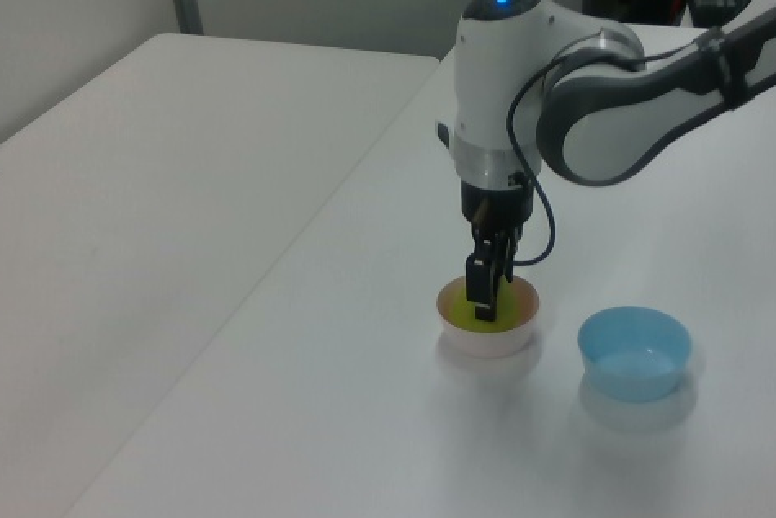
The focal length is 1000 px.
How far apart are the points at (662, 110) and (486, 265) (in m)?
0.258
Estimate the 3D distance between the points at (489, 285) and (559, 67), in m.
0.241
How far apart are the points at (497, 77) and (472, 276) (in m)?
0.217
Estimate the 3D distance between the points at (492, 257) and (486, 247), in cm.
1.4
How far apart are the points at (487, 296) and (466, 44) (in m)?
0.265
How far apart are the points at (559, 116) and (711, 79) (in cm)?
12.4
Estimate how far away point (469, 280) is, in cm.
101.5
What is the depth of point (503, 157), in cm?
93.9
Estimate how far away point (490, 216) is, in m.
0.993
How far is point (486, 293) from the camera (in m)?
1.020
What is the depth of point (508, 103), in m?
0.902
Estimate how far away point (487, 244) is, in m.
1.018
